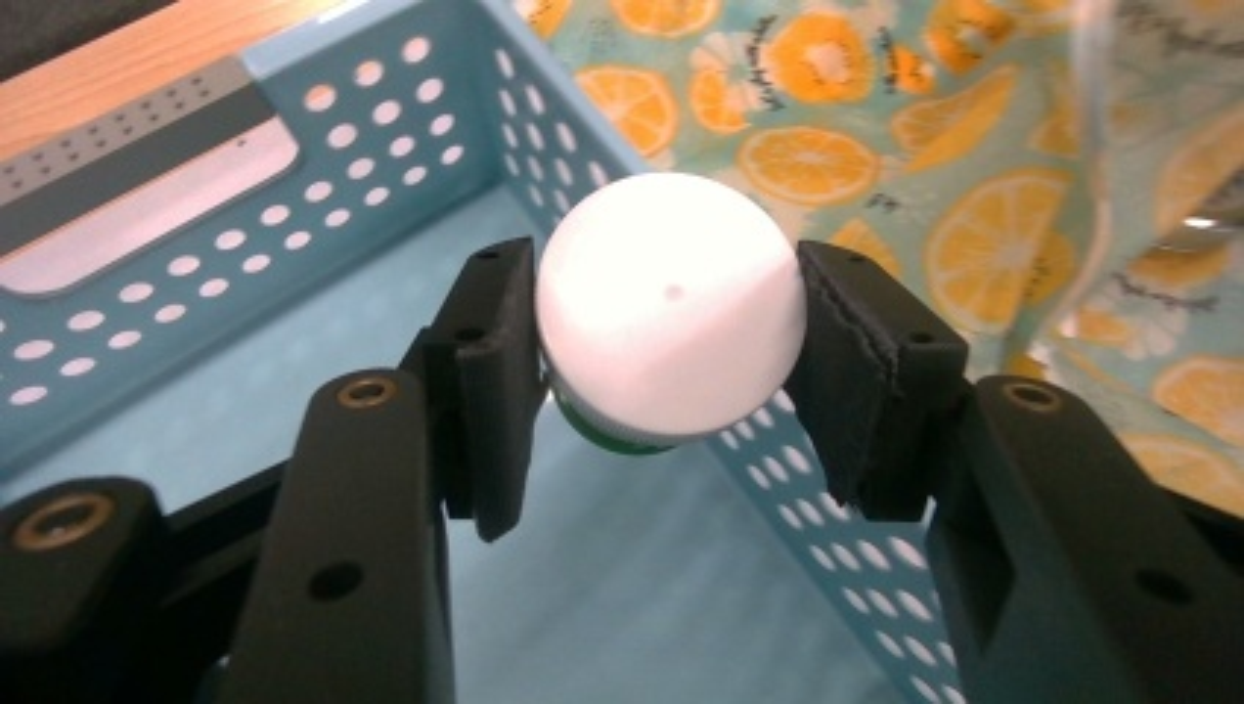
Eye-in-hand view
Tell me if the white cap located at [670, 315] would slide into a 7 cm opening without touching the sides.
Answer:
Yes.
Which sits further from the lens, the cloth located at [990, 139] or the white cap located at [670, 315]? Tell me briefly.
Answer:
The cloth is more distant.
